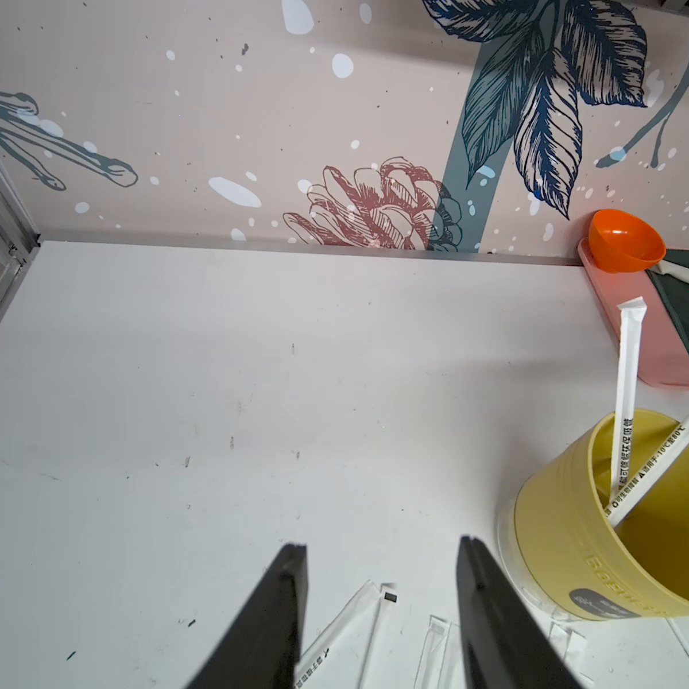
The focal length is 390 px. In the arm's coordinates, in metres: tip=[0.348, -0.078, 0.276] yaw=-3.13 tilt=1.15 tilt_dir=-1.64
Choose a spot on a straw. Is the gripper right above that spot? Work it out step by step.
Straw: at (633, 309)
Where the gripper would land: (323, 632)
Offset right in the picture ≈ 0.161 m
Offset up in the picture ≈ 0.137 m
Picture right, in the arm's axes = (cos(yaw), sin(yaw)) = (cos(-3.13), sin(-3.13)) = (-1.000, -0.012)
Picture up, in the arm's axes = (-sin(yaw), cos(yaw)) = (0.012, -1.000)
Move = offset right × picture right + offset up × picture up = 0.161 × (-1.000, -0.012) + 0.137 × (0.012, -1.000) = (-0.159, -0.139) m
New position = tip + move = (0.348, -0.078) + (-0.159, -0.139) = (0.189, -0.217) m
Length of the move = √((-0.159)² + (-0.139)²) = 0.211 m
Lined up (within 0.02 m)? 0.211 ≥ 0.02, so no
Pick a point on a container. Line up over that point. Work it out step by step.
Container: at (683, 561)
Where the gripper would land: (323, 632)
Offset right in the picture ≈ 0.248 m
Offset up in the picture ≈ 0.035 m
Picture right, in the arm's axes = (cos(yaw), sin(yaw)) = (cos(-3.13), sin(-3.13)) = (-1.000, -0.012)
Picture up, in the arm's axes = (-sin(yaw), cos(yaw)) = (0.012, -1.000)
Move = offset right × picture right + offset up × picture up = 0.248 × (-1.000, -0.012) + 0.035 × (0.012, -1.000) = (-0.248, -0.038) m
New position = tip + move = (0.348, -0.078) + (-0.248, -0.038) = (0.100, -0.116) m
Length of the move = √((-0.248)² + (-0.038)²) = 0.251 m
Lined up to begin with (within 0.02 m)? 0.251 ≥ 0.02, so no
